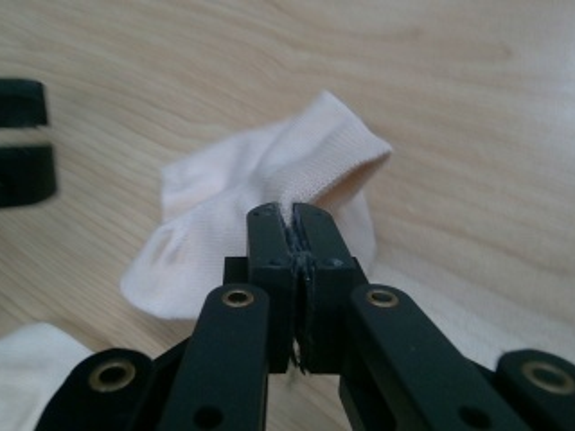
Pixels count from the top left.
I need to know which is nearer the camera, pixel column 428, row 257 or pixel column 502, row 124. Answer in JSON.
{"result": "pixel column 428, row 257"}
distance from camera to the crumpled sock at column 270, row 180? (in centimeters) Answer in JSON.
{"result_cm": 13.4}
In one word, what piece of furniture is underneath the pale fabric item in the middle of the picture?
Table
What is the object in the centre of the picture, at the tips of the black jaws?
A pale sock
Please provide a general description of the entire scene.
A black gripper with two jaws extends from the bottom of the picture and meets a pale, crumpled sock on a light wood-grain table. Another piece of white fabric is partly visible at the lower left, and part of a black, two-pronged object appears at the upper left.
